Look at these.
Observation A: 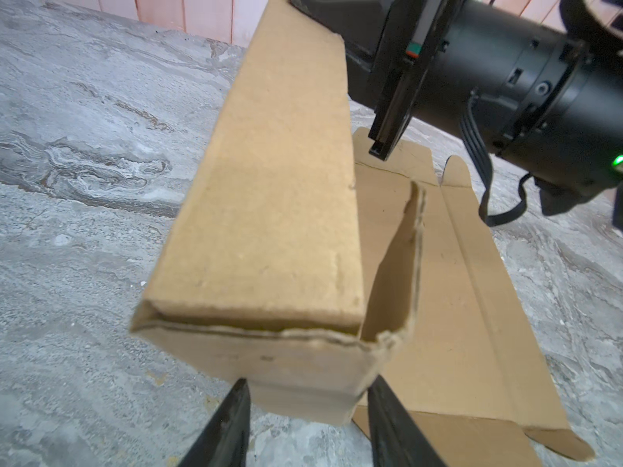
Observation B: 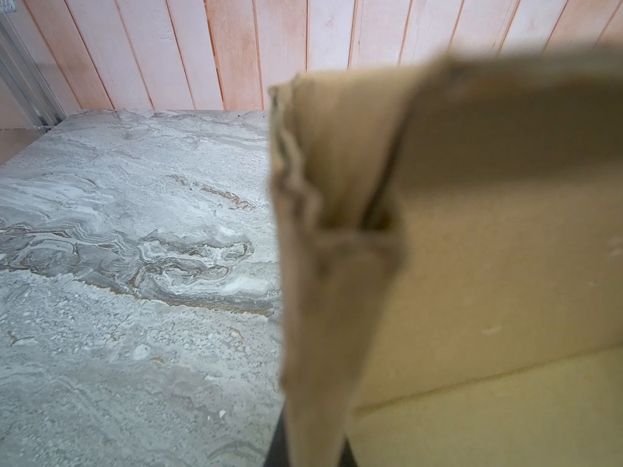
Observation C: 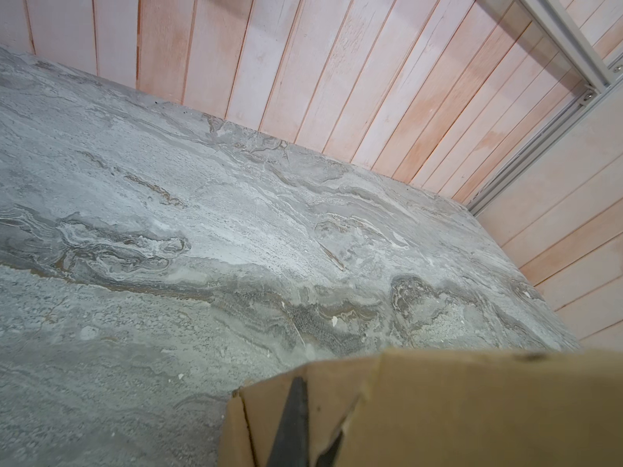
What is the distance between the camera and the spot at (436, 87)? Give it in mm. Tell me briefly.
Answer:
It's roughly 561 millimetres from the lens.
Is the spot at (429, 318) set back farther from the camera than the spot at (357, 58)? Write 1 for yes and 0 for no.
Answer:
0
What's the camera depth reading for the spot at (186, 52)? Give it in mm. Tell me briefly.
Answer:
Close to 409 millimetres.
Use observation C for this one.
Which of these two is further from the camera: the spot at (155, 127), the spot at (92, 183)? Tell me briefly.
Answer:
The spot at (155, 127) is farther.
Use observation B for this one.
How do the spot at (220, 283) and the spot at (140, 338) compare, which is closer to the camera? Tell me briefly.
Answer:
The spot at (140, 338), it seems.
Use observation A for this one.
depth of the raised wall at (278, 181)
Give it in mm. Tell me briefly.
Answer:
Looks like 77 millimetres.
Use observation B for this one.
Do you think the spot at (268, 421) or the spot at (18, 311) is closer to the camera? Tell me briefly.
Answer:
The nearer one is the spot at (268, 421).
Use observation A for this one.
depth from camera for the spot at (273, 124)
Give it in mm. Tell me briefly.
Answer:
93 millimetres, roughly.
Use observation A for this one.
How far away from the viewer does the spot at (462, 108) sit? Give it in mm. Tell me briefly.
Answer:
It's 139 millimetres away.
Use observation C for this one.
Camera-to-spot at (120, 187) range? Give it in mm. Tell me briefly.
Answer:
About 278 millimetres from the camera.
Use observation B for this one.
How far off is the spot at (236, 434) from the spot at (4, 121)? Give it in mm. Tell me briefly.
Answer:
approx 544 millimetres
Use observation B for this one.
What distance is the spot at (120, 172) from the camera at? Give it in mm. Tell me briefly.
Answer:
Its depth is about 314 millimetres.
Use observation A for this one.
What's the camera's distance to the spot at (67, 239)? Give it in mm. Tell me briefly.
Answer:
202 millimetres from the camera.
